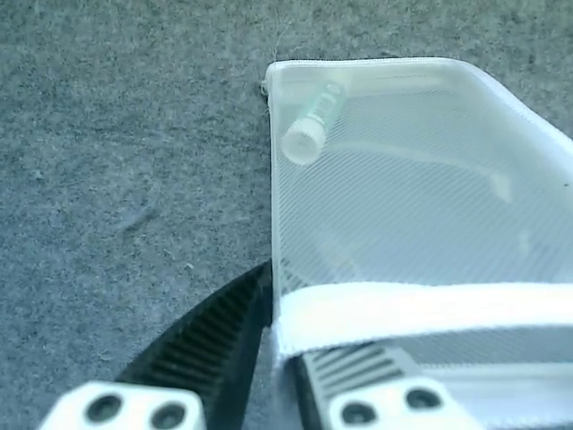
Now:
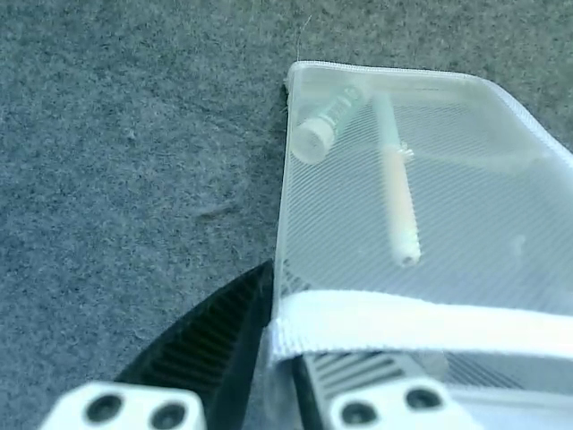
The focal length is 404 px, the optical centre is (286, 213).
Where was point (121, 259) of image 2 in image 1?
[66, 293]
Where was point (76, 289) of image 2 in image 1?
[35, 333]
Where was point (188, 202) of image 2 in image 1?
[110, 221]
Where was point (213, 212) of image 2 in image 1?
[135, 223]
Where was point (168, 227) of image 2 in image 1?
[99, 249]
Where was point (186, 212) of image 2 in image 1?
[111, 231]
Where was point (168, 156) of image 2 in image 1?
[79, 183]
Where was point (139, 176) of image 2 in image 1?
[58, 211]
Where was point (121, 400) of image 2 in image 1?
on the gripper
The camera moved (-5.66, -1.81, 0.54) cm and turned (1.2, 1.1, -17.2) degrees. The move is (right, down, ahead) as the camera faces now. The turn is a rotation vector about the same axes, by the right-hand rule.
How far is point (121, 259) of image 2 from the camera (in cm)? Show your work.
In image 1: (66, 293)
Lens distortion: small
Without the rotation = (66, 293) rotated by (-1.2, -1.1, 17.2) degrees = (40, 232)
Parallax in x = 40 - 121 = -81 px
Pixels from centre = 40 - 286 = -246 px
Depth = (focal length · move right - pixels from centre · move ahead) / parallax = (404 · (-5.66) - (-246) · 0.54) / (-81) = (-2286.64 - (-132.84)) / (-81) = -2153.8 / (-81) = 26.6 cm
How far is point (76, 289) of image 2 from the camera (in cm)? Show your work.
In image 1: (35, 333)
Lens distortion: small
Without the rotation = (35, 333) rotated by (-1.2, -1.1, 17.2) degrees = (-3, 261)
Parallax in x = -3 - 76 = -79 px
Pixels from centre = -3 - 286 = -289 px
Depth = (focal length · move right - pixels from centre · move ahead) / parallax = (404 · (-5.66) - (-289) · 0.54) / (-79) = (-2286.64 - (-156.06)) / (-79) = -2130.58 / (-79) = 27.0 cm
